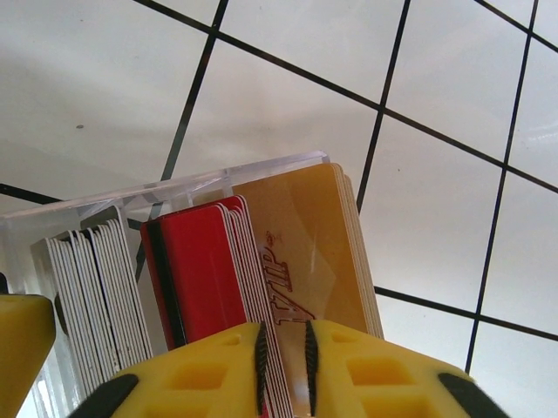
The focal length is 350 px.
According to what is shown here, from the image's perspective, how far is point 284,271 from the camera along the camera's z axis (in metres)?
0.11

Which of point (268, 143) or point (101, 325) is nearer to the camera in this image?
point (101, 325)

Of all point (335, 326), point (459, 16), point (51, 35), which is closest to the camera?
point (335, 326)

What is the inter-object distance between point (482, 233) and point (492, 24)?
14.1 centimetres

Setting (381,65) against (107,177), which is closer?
(107,177)

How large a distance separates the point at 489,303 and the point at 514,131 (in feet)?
0.38

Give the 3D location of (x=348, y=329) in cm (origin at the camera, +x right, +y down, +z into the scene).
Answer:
(1.7, 2.8, 8.3)

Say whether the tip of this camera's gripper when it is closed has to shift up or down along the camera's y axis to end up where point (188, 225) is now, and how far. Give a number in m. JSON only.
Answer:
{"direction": "up", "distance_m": 0.031}

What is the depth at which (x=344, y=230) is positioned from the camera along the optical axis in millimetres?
105

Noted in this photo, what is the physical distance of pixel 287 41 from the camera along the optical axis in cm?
18.0

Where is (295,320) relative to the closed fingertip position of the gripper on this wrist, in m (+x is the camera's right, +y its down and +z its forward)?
(0.003, 0.000, 0.017)

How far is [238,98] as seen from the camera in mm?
170

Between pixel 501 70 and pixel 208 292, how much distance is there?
24.5cm

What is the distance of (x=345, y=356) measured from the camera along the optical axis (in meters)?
0.07

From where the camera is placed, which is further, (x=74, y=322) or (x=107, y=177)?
(x=107, y=177)

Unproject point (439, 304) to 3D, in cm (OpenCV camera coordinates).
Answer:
(9.6, 5.5, 20.5)

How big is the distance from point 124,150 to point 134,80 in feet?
0.11

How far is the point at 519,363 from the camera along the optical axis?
223 millimetres

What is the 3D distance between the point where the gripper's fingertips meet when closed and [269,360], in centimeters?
1.6

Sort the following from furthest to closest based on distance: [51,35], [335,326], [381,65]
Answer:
[381,65] → [51,35] → [335,326]

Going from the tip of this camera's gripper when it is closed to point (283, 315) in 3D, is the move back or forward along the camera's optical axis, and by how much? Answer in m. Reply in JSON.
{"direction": "forward", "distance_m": 0.017}

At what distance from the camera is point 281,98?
0.18m

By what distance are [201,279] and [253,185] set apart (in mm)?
33

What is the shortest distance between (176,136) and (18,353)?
104 mm

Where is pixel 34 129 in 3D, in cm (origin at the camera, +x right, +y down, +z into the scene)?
(-10.2, -3.5, 14.2)

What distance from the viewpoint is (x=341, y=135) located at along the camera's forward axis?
188 millimetres

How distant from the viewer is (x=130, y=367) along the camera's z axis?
2.68 inches
